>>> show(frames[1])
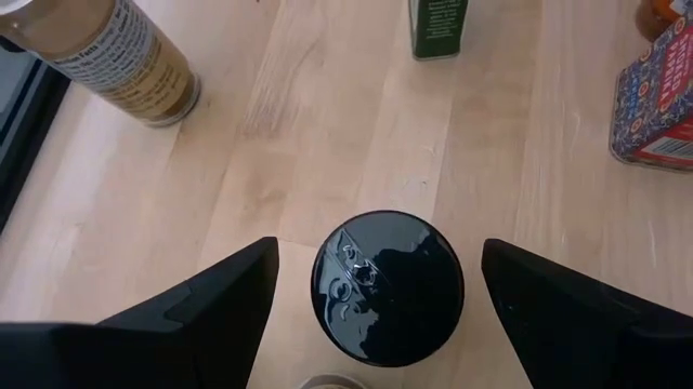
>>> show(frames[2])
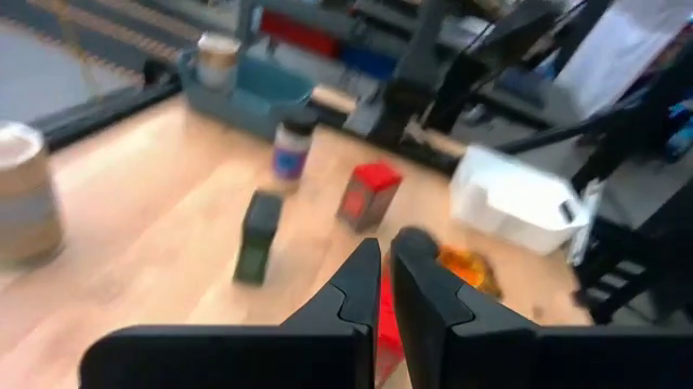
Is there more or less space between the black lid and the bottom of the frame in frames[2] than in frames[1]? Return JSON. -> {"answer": "more"}
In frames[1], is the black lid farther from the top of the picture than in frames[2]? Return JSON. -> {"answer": "yes"}
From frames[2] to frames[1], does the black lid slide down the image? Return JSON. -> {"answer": "yes"}
